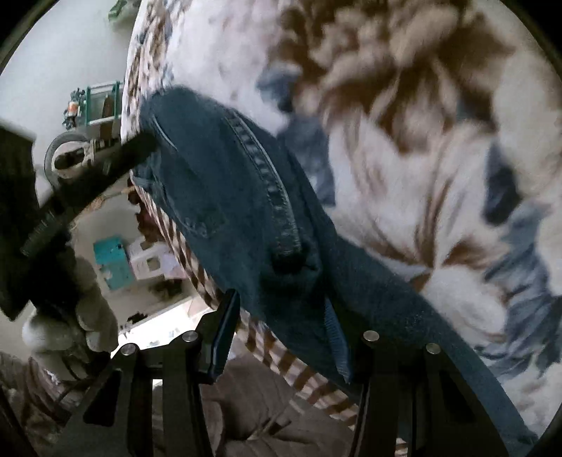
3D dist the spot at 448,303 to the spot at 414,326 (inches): 1
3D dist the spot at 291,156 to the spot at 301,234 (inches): 2
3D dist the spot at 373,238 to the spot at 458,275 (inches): 2
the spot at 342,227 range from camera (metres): 0.11
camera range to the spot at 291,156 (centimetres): 11
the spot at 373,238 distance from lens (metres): 0.10
